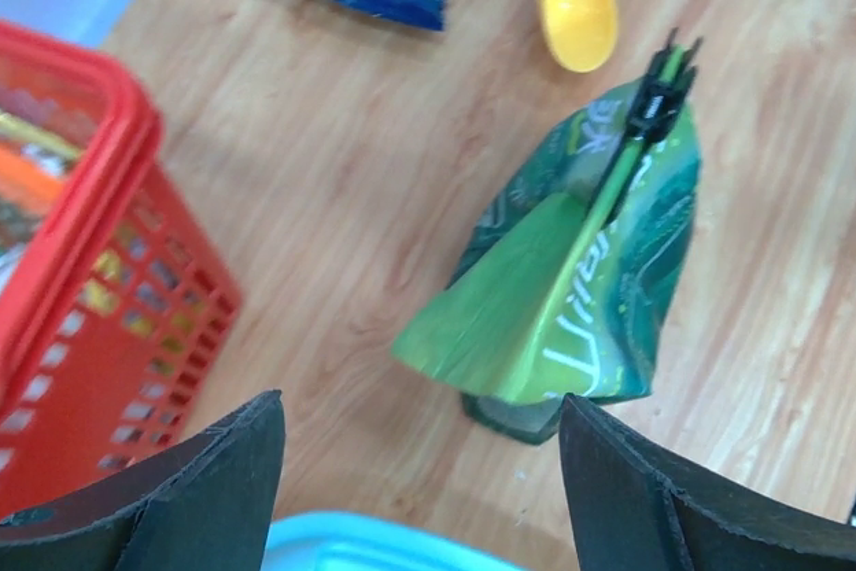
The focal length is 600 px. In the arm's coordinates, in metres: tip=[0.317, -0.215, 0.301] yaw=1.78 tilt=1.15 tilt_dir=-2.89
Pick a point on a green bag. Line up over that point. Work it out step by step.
Green bag: at (538, 330)
Going straight down, the gripper lands at: (461, 460)
Error right in the picture ≈ 0.040 m
Error up in the picture ≈ 0.046 m
Picture right, in the arm's axes = (cos(yaw), sin(yaw)) = (cos(1.78), sin(1.78)) = (-0.208, 0.978)
Picture up, in the arm's axes = (-sin(yaw), cos(yaw)) = (-0.978, -0.208)
Move = error right * picture right + error up * picture up = 0.040 * (-0.208, 0.978) + 0.046 * (-0.978, -0.208) = (-0.053, 0.030) m
Goal = tip + move = (0.317, -0.215) + (-0.053, 0.030) = (0.264, -0.185) m
Length of the move = sqrt((-0.053)^2 + 0.030^2) = 0.061 m
Lined up before moving (within 0.02 m)? 0.061 >= 0.02, so no
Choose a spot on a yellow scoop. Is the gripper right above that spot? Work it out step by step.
Yellow scoop: at (579, 51)
Going straight down, the gripper lands at: (461, 460)
Error right in the picture ≈ 0.094 m
Error up in the picture ≈ 0.303 m
Picture right, in the arm's axes = (cos(yaw), sin(yaw)) = (cos(1.78), sin(1.78)) = (-0.208, 0.978)
Picture up, in the arm's axes = (-sin(yaw), cos(yaw)) = (-0.978, -0.208)
Move = error right * picture right + error up * picture up = 0.094 * (-0.208, 0.978) + 0.303 * (-0.978, -0.208) = (-0.316, 0.029) m
Goal = tip + move = (0.317, -0.215) + (-0.316, 0.029) = (0.001, -0.186) m
Length of the move = sqrt((-0.316)^2 + 0.029^2) = 0.317 m
Lined up (within 0.02 m)? 0.317 >= 0.02, so no
